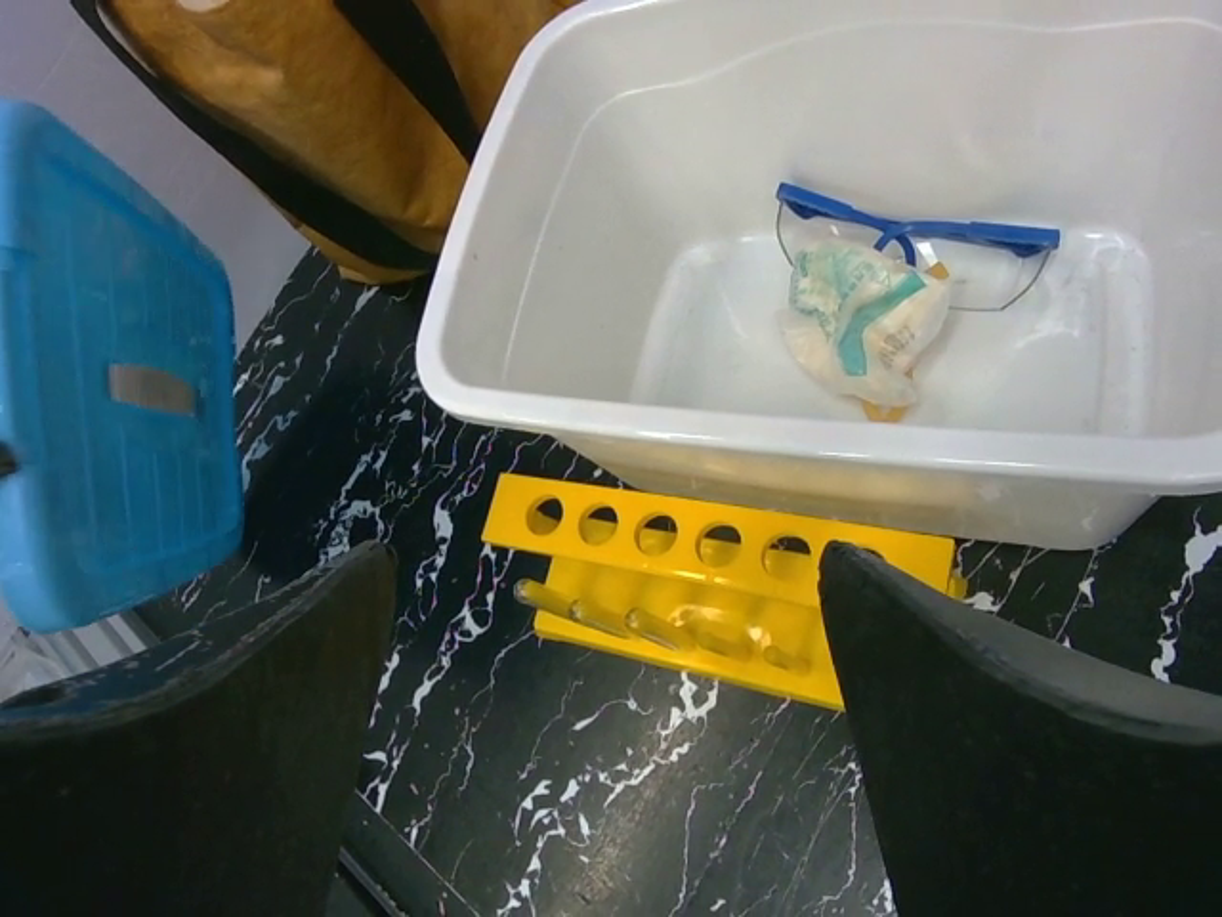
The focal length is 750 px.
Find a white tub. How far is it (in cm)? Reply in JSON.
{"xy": [608, 291], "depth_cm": 45.5}
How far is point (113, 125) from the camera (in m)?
0.585
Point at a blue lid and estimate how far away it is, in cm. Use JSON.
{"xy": [121, 501], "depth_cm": 36.4}
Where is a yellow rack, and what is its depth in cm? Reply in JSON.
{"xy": [711, 612], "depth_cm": 38.8}
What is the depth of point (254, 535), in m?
0.601
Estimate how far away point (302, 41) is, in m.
0.367
